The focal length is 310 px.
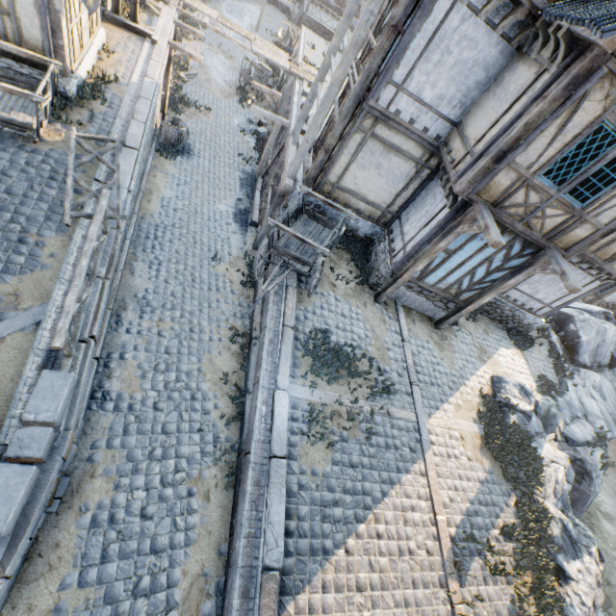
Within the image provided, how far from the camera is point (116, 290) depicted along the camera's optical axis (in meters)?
7.96

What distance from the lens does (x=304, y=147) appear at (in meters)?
8.99

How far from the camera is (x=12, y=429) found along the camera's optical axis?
4555 millimetres

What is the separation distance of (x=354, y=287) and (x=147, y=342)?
6.20 m

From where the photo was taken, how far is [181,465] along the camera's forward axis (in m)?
6.18

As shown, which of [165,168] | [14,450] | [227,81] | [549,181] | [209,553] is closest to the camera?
[14,450]

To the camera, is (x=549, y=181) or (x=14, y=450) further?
(x=549, y=181)

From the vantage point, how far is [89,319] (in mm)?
5754

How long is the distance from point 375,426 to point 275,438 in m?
2.70

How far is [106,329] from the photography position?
7125mm

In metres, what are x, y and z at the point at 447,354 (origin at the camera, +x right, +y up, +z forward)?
(4.69, -1.57, 10.39)

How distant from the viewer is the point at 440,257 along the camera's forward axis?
9070 mm

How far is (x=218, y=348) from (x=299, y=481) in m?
4.02

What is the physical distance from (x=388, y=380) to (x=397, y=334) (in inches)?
70.6

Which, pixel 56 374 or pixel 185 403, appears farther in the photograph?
pixel 185 403

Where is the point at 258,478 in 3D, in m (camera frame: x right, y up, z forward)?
(-0.92, -3.18, 5.73)

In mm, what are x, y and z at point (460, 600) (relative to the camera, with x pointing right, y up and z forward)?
(3067, -5872, 6191)

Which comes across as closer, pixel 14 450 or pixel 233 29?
pixel 14 450

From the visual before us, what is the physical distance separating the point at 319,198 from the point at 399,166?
2.70 metres

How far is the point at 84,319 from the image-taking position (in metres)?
5.66

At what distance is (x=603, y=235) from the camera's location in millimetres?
7770

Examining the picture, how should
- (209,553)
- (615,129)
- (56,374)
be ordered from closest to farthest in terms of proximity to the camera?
(56,374) → (209,553) → (615,129)

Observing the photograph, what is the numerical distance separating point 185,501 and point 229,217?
34.6ft
